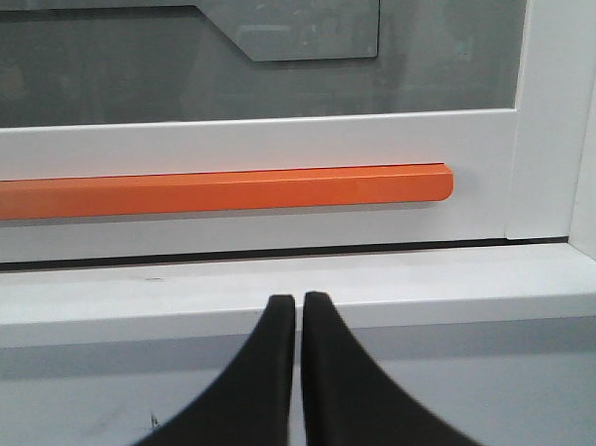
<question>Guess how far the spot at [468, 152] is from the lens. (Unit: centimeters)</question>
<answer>36.4</answer>
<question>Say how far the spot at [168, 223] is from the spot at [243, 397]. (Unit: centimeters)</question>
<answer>30.6</answer>
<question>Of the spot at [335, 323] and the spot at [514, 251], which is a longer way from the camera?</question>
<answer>spot at [514, 251]</answer>
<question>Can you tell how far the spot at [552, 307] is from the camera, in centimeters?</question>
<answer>34.7</answer>
